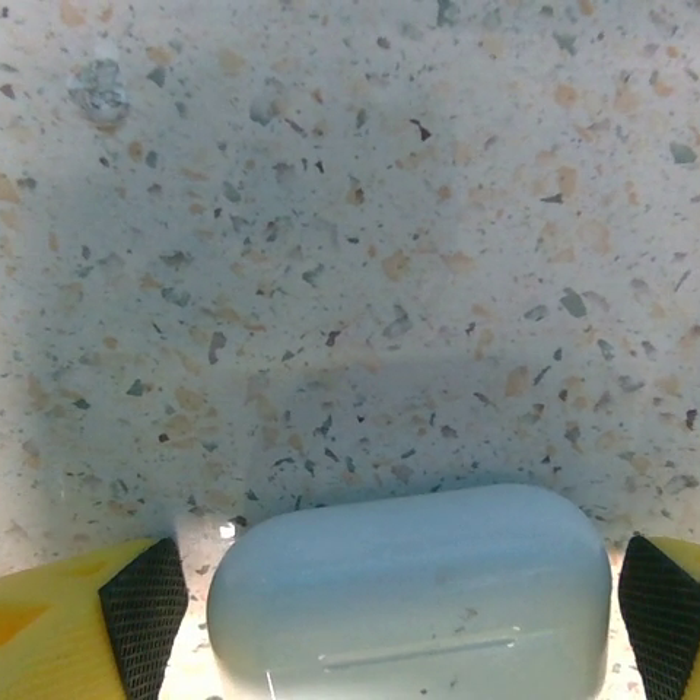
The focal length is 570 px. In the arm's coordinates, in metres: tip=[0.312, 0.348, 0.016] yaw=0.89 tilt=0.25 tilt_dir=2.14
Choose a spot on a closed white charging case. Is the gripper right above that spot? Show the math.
Closed white charging case: pixel (411, 591)
Going straight down, the gripper lands at: (399, 567)
Error right in the picture ≈ 0.000 m
Error up in the picture ≈ 0.004 m
Picture right, in the arm's axes = (cos(yaw), sin(yaw)) = (cos(0.89), sin(0.89)) = (0.629, 0.777)
Picture up, in the arm's axes = (-sin(yaw), cos(yaw)) = (-0.777, 0.629)
Move = error right × picture right + error up × picture up = 0.000 × (0.629, 0.777) + 0.004 × (-0.777, 0.629) = (-0.003, 0.003) m
Goal = tip + move = (0.312, 0.348) + (-0.003, 0.003) = (0.309, 0.351) m
Length of the move = √((-0.003)² + 0.003²) = 0.004 m
Lined up (within 0.02 m)? 0.004 < 0.02, so yes
